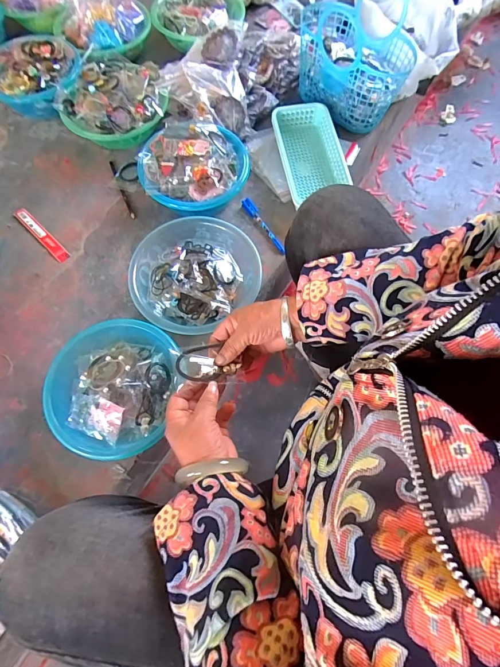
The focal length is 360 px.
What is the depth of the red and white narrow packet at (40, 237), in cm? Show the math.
Edge pixels: (17, 210), (66, 260)
Actual span ≈ 15.1 cm
Span in the image = √((66 - 17)² + (260 - 210)²) = 70 px
Distance = focal length × actual span / span in the image = 360 × 15.1 / 70 = 77.7 cm
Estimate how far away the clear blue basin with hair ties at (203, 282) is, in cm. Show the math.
Edge pixels: (128, 276), (262, 276)
Actual span ≈ 26.1 cm
Span in the image = 262 - 128 = 134 px
Distance = focal length × actual span / span in the image = 360 × 26.1 / 134 = 70.1 cm
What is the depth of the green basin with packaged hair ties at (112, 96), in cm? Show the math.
Edge pixels: (55, 101), (168, 101)
Actual span ≈ 26.4 cm
Span in the image = 168 - 55 = 113 px
Distance = focal length × actual span / span in the image = 360 × 26.4 / 113 = 84.1 cm
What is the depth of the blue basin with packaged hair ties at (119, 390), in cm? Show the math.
Edge pixels: (111, 319), (110, 461)
Actual span ≈ 24.4 cm
Span in the image = √((111 - 110)² + (461 - 319)²) = 142 px
Distance = focal length × actual span / span in the image = 360 × 24.4 / 142 = 61.9 cm
